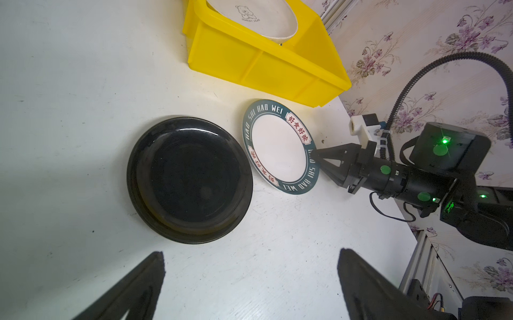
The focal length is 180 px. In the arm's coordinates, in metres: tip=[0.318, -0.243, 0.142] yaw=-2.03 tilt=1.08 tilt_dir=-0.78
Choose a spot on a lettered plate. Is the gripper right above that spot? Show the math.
Lettered plate: pixel (278, 142)
Where the gripper would land: (188, 266)
Gap right in the image ≈ 0.134 m
Gap up in the image ≈ 0.192 m
Image right, in the arm's axes = (cos(yaw), sin(yaw)) = (cos(-2.03), sin(-2.03)) = (-0.443, -0.896)
Image up, in the arm's axes = (-sin(yaw), cos(yaw)) = (0.896, -0.443)
Move = gap right × image right + gap up × image up = 0.134 × (-0.443, -0.896) + 0.192 × (0.896, -0.443) = (0.113, -0.205) m
New position = tip + move = (0.318, -0.243) + (0.113, -0.205) = (0.431, -0.448) m
Length of the move = √(0.113² + (-0.205)²) = 0.234 m
Lined up (within 0.02 m)? 0.234 ≥ 0.02, so no
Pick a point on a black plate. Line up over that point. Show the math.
Black plate: pixel (189, 178)
Where the gripper would land: (188, 266)
Gap right in the image ≈ -0.016 m
Gap up in the image ≈ 0.090 m
Image right, in the arm's axes = (cos(yaw), sin(yaw)) = (cos(-2.03), sin(-2.03)) = (-0.443, -0.896)
Image up, in the arm's axes = (-sin(yaw), cos(yaw)) = (0.896, -0.443)
Move = gap right × image right + gap up × image up = -0.016 × (-0.443, -0.896) + 0.090 × (0.896, -0.443) = (0.088, -0.026) m
New position = tip + move = (0.318, -0.243) + (0.088, -0.026) = (0.406, -0.269) m
Length of the move = √(0.088² + (-0.026)²) = 0.092 m
Lined up before the move (within 0.02 m)? 0.092 ≥ 0.02, so no
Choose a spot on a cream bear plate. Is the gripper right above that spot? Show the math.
Cream bear plate: pixel (268, 17)
Where the gripper would land: (188, 266)
Gap right in the image ≈ 0.068 m
Gap up in the image ≈ 0.412 m
Image right, in the arm's axes = (cos(yaw), sin(yaw)) = (cos(-2.03), sin(-2.03)) = (-0.443, -0.896)
Image up, in the arm's axes = (-sin(yaw), cos(yaw)) = (0.896, -0.443)
Move = gap right × image right + gap up × image up = 0.068 × (-0.443, -0.896) + 0.412 × (0.896, -0.443) = (0.339, -0.243) m
New position = tip + move = (0.318, -0.243) + (0.339, -0.243) = (0.657, -0.486) m
Length of the move = √(0.339² + (-0.243)²) = 0.417 m
Lined up (within 0.02 m)? 0.417 ≥ 0.02, so no
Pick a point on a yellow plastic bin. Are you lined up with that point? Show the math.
Yellow plastic bin: pixel (298, 70)
Where the gripper would land: (188, 266)
Gap right in the image ≈ 0.133 m
Gap up in the image ≈ 0.302 m
Image right, in the arm's axes = (cos(yaw), sin(yaw)) = (cos(-2.03), sin(-2.03)) = (-0.443, -0.896)
Image up, in the arm's axes = (-sin(yaw), cos(yaw)) = (0.896, -0.443)
Move = gap right × image right + gap up × image up = 0.133 × (-0.443, -0.896) + 0.302 × (0.896, -0.443) = (0.212, -0.253) m
New position = tip + move = (0.318, -0.243) + (0.212, -0.253) = (0.530, -0.496) m
Length of the move = √(0.212² + (-0.253)²) = 0.330 m
Lined up (within 0.02 m)? 0.330 ≥ 0.02, so no
